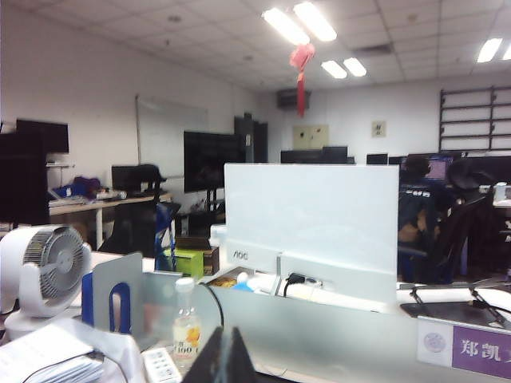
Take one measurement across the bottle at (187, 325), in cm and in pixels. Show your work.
Actual size ≈ 5.9 cm
Opposite edges: (173, 325), (200, 325)
Size in the image = 200 - 173 = 27 px
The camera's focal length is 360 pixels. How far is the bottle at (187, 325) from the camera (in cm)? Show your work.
Depth = focal length · actual size / size in the image = 360 · 5.9 / 27 = 78.7 cm
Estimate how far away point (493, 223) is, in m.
3.232
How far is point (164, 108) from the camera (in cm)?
547.0
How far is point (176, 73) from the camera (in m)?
5.686
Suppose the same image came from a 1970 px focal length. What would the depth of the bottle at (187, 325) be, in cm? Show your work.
Depth = focal length · actual size / size in the image = 1970 · 5.9 / 27 = 430.5 cm
